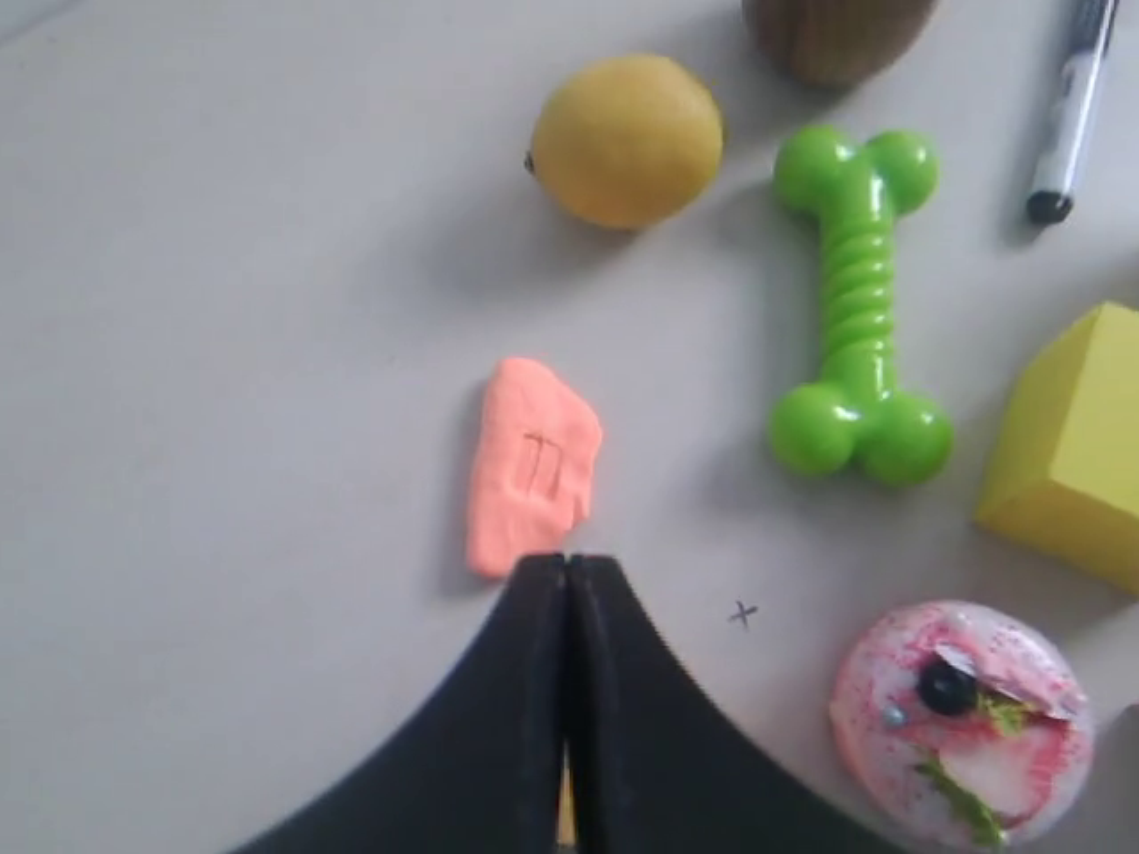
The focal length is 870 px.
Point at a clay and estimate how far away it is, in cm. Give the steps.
Location: (533, 465)
Opposite edges: (471, 462), (593, 481)
Size in pixels = sqrt((593 - 471)**2 + (481 - 462)**2) = 123 px
True size ~ 4.4 cm
Depth = focal length * true size / size in pixels = 870 * 4.4 / 123 = 31.1 cm
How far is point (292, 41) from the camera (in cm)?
39.3
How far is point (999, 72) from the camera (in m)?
0.366
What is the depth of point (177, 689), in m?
0.301
